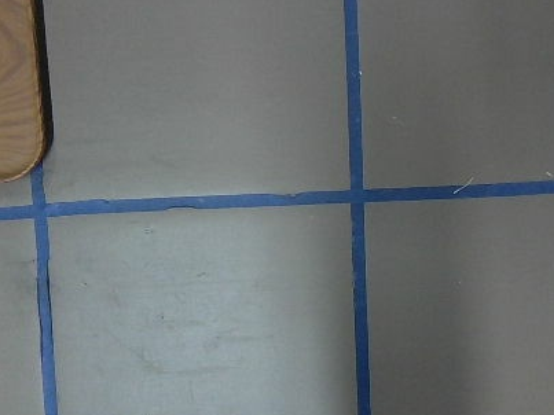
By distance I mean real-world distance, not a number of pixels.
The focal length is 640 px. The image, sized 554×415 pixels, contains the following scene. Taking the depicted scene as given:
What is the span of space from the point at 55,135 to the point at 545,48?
14.68 inches

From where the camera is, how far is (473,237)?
0.478 metres

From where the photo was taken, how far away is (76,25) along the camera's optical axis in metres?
0.480

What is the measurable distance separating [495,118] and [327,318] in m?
0.196

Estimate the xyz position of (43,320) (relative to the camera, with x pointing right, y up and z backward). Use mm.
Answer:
(-180, -87, -494)

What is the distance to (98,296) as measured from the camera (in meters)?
0.491

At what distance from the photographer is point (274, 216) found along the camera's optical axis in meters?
0.483

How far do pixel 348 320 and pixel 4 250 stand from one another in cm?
26.8

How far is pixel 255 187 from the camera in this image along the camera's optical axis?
1.582 ft

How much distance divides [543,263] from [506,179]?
70 mm

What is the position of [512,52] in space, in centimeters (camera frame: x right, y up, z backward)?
(17.5, 11.5, -47.0)

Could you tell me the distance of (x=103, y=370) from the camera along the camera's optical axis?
1.621ft

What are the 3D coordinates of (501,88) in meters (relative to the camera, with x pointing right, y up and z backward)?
(0.167, 0.089, -0.471)

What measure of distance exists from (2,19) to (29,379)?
0.902 feet

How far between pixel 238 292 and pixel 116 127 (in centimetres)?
15.6

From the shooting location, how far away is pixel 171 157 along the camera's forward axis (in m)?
0.483

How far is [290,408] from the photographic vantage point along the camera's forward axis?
490 millimetres

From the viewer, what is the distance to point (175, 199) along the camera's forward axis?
0.485m
